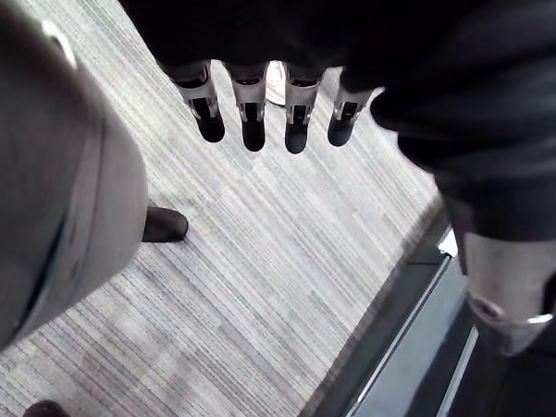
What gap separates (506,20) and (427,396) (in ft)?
2.366

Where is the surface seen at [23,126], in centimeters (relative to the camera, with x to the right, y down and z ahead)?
(-10.3, -3.3, 11.7)

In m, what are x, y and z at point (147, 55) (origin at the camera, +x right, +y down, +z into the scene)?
(-0.274, -0.323, 0.608)

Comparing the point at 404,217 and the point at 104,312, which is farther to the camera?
the point at 404,217

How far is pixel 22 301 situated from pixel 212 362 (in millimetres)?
480

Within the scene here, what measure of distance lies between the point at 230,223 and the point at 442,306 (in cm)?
51.4

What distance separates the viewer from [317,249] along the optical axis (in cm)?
68.1

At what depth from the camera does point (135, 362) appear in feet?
1.656

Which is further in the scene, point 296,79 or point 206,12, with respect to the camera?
point 296,79

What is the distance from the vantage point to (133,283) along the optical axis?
20.91 inches

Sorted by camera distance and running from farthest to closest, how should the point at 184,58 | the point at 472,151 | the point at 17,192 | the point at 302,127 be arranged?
1. the point at 302,127
2. the point at 17,192
3. the point at 184,58
4. the point at 472,151

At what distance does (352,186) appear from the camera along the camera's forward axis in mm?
752

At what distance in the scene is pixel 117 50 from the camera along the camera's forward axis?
0.590 metres

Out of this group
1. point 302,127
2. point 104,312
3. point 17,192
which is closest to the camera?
point 17,192

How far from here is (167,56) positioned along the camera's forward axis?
0.088m

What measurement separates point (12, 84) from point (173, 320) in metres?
0.513

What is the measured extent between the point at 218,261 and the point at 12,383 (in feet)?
1.210

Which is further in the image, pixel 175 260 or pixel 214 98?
pixel 175 260

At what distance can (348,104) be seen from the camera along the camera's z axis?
5.15 inches

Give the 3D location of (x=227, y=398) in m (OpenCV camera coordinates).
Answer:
(-0.099, 0.369, 0.545)

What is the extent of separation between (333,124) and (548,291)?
120 millimetres

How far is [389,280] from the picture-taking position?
0.745m

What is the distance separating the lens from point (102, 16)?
1.935 feet
